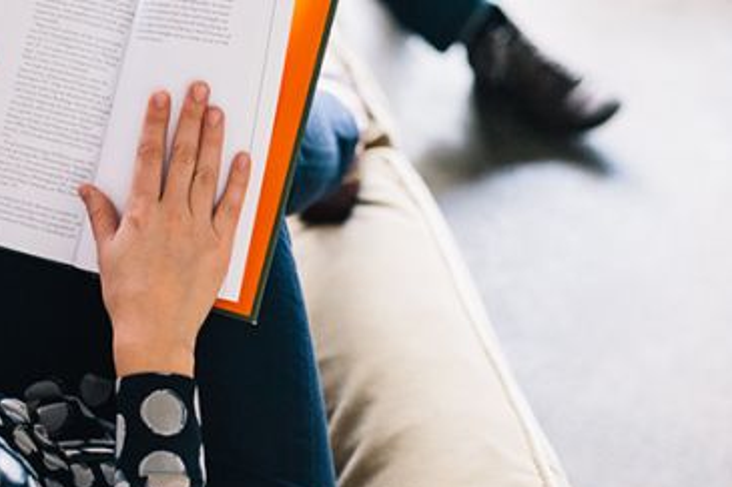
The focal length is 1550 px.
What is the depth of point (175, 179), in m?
1.476
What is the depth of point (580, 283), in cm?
245.6
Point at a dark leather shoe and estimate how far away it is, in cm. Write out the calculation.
Location: (534, 81)
Edge pixels: (474, 39), (602, 123)
Size in the image = √((602 − 474)² + (123 − 39)²) = 153 px
Actual size ≈ 26.0 cm
Distance = focal length × actual size / size in the image = 1550 × 26.0 / 153 = 263.4 cm
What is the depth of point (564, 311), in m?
2.425
